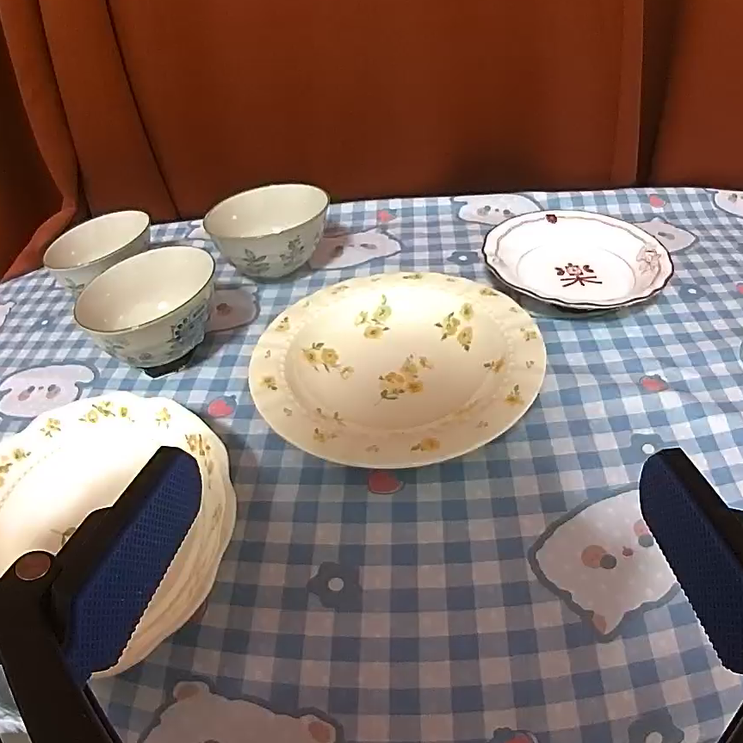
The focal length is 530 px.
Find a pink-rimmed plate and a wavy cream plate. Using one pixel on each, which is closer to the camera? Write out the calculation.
Pink-rimmed plate: at (568, 257), depth: about 51.3 cm
Wavy cream plate: at (401, 370), depth: about 39.0 cm
Comparison: 39.0 < 51.3
Closer: wavy cream plate
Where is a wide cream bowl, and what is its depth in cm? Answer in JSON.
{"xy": [119, 300], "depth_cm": 41.3}
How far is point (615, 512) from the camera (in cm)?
28.2
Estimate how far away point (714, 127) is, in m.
0.596
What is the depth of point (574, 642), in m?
0.219
